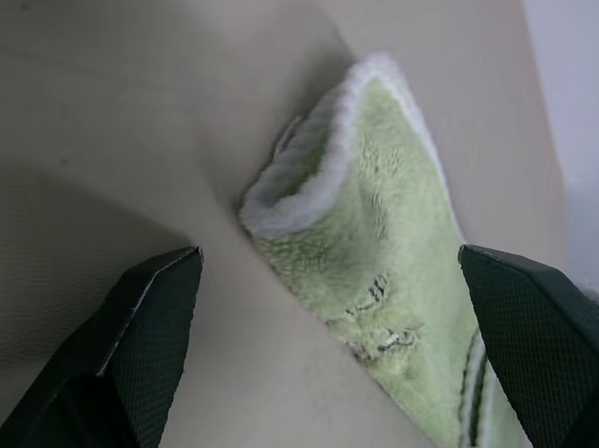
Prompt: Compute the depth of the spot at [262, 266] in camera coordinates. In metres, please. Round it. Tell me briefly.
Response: Depth: 0.11m.

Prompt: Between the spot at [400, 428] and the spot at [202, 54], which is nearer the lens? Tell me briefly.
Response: Going with the spot at [202, 54].

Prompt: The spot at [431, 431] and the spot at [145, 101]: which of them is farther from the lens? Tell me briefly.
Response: Looks like the spot at [431, 431].

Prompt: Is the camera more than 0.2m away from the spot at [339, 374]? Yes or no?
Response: no

